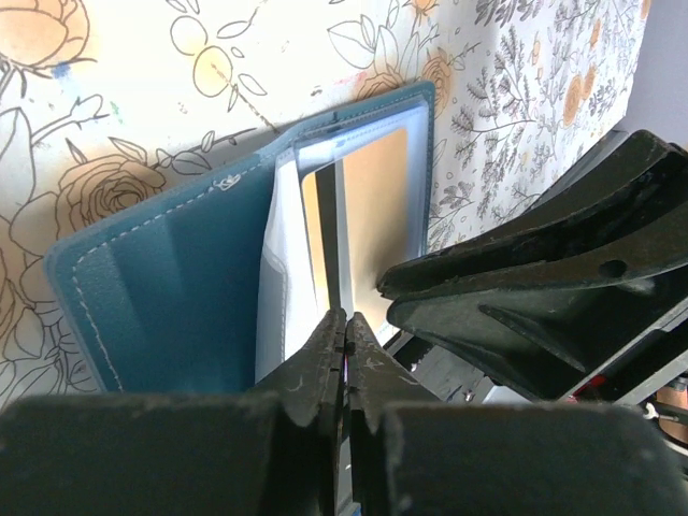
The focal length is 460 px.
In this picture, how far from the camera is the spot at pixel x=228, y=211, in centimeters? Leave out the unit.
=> 12.2
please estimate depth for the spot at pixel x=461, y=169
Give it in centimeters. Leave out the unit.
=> 24.4
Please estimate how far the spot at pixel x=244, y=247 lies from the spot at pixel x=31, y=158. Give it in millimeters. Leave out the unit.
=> 53
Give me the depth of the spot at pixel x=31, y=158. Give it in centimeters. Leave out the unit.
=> 9.3
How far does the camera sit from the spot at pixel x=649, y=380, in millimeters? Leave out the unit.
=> 172
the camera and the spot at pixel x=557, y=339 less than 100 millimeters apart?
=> No.
